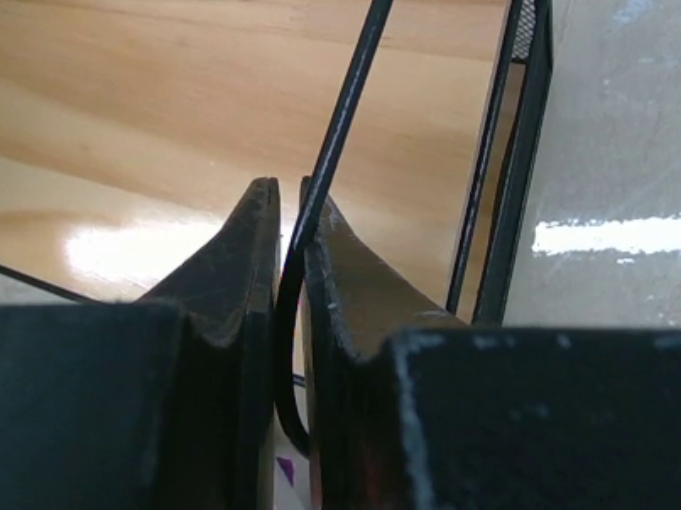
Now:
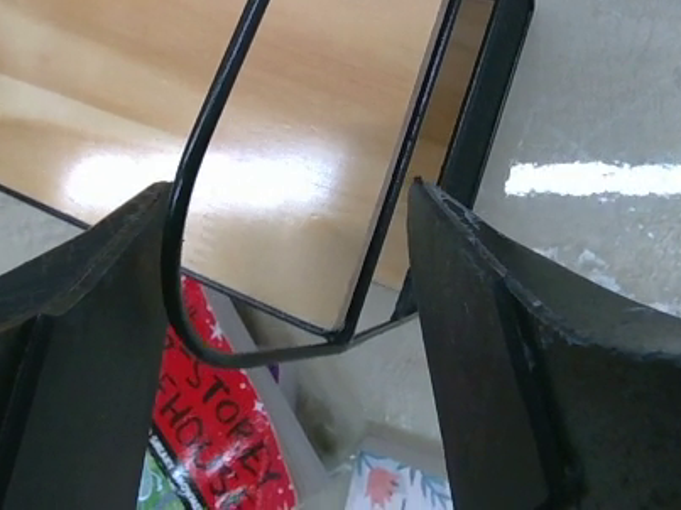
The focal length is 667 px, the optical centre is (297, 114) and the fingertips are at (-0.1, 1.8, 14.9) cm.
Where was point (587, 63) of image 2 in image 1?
[596, 147]
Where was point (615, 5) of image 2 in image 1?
[621, 89]
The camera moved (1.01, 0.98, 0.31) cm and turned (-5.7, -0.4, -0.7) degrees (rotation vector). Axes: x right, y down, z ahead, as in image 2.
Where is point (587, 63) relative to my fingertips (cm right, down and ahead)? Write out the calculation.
In image 1: (596, 147)
Lens distortion: small
With the camera's turn undone = (596, 147) rotated by (5.7, 0.4, 0.7) degrees = (602, 84)
Disparity in y = 84 − 63 = 21 px
Pixels from centre = 84 − 114 = -30 px
Depth = (focal length × move down − pixels from centre × move ahead) ÷ disparity = (667 × 0.98 − (-30) × 0.31) ÷ 21 = (653.66 − (-9.3)) ÷ 21 = 662.96 ÷ 21 = 31.6 cm
Right of the camera = (x − centre x) × depth ÷ focal length = (587 − 297) × 31.6 ÷ 667 = 13.7 cm
Down from the camera = (y − centre y) × depth ÷ focal length = (63 − 114) × 31.6 ÷ 667 = -2.4 cm
Offset = (right, down, depth) − fingertips = (13.7, -2.4, 31.6) − (-0.1, 1.8, 14.9) = (13.8, -4.2, 16.7) cm
Between the fingers? no
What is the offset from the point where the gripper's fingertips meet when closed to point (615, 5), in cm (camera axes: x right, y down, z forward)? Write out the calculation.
In image 1: (621, 89)
Lens distortion: small
With the camera's turn undone = (621, 89) rotated by (5.7, 0.4, 0.7) degrees = (630, 26)
Disparity in y = 26 − 5 = 21 px
Pixels from centre = 26 − 114 = -88 px
Depth = (focal length × move down − pixels from centre × move ahead) ÷ disparity = (667 × 0.98 − (-88) × 0.31) ÷ 21 = (653.66 − (-27.28)) ÷ 21 = 680.94 ÷ 21 = 32.4 cm
Right of the camera ≈ 15.6 cm
Down from the camera ≈ -5.4 cm
Offset = (right, down, depth) − fingertips = (15.6, -5.4, 32.4) − (-0.1, 1.8, 14.9) = (15.7, -7.2, 17.5) cm
Between the fingers? no
